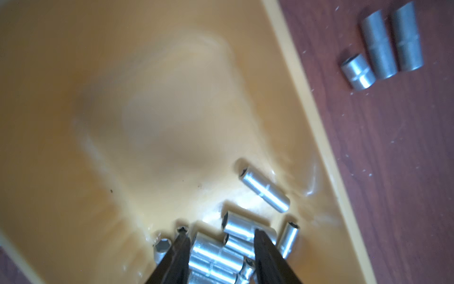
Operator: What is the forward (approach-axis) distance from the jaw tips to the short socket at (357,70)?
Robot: 0.07 metres
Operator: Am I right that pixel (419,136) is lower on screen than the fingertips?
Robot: No
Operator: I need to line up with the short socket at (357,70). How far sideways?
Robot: Right: 0.10 metres
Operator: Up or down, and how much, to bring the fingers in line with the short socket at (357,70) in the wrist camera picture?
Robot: Up: 0.08 metres
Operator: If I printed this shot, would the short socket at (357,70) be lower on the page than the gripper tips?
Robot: No
